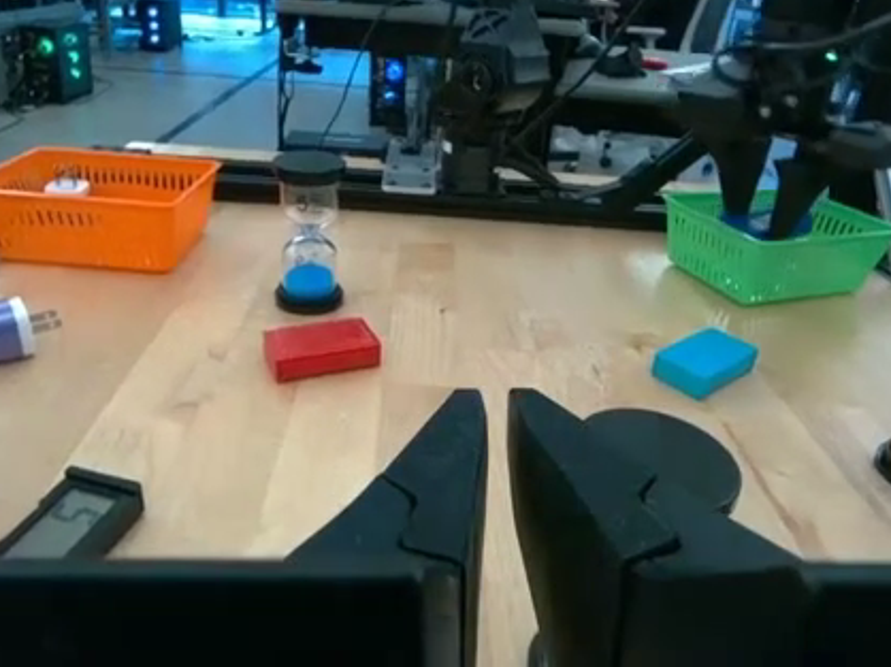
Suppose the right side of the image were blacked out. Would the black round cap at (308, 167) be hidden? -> No
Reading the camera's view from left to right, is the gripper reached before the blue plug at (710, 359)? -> Yes
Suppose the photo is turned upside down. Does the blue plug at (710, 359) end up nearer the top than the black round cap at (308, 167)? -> Yes
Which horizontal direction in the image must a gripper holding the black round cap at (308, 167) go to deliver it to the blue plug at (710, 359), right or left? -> Right
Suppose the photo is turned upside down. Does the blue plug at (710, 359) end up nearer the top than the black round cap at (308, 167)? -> Yes
